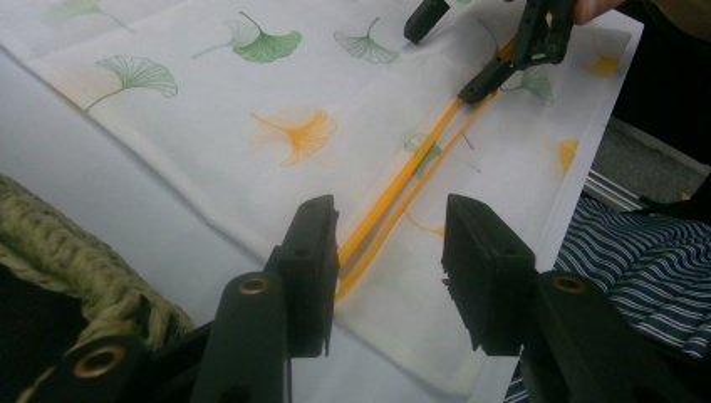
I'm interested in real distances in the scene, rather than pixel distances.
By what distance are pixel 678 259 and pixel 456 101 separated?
0.727 feet

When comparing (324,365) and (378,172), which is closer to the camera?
(324,365)

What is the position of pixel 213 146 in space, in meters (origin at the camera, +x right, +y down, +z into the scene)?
(-0.087, -0.034, 0.223)

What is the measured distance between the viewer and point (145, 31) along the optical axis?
263mm

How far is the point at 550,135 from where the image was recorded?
28.5 centimetres

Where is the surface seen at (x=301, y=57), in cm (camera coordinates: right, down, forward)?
(-4.2, -11.0, 27.8)

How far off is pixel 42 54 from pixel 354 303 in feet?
0.843

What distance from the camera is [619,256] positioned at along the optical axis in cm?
31.1

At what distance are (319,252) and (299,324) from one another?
0.051 ft

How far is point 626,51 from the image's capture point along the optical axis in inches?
14.60

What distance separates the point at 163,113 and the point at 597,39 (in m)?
0.413

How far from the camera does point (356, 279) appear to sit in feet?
0.648

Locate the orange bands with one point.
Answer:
(411, 172)

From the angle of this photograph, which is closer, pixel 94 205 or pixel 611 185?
pixel 94 205

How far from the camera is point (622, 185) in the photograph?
1.242 metres

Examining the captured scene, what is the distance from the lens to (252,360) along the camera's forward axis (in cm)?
5.3

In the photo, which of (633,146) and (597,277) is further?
(633,146)

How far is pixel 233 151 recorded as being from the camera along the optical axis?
224 millimetres
